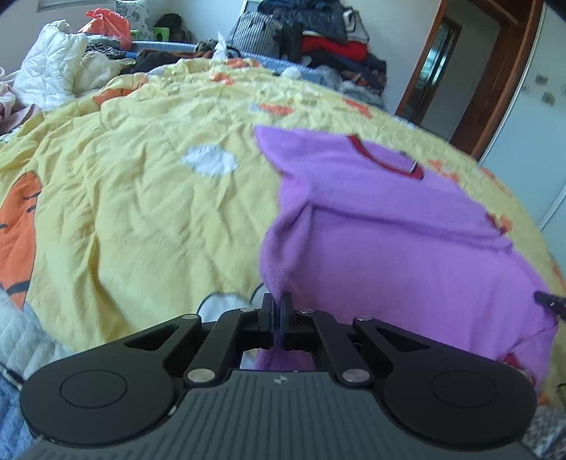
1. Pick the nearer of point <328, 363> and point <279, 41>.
point <328, 363>
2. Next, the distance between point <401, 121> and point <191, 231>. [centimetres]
86.1
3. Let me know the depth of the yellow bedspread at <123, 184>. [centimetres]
22.2
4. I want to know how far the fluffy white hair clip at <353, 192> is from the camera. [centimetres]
not in frame
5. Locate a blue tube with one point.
not visible
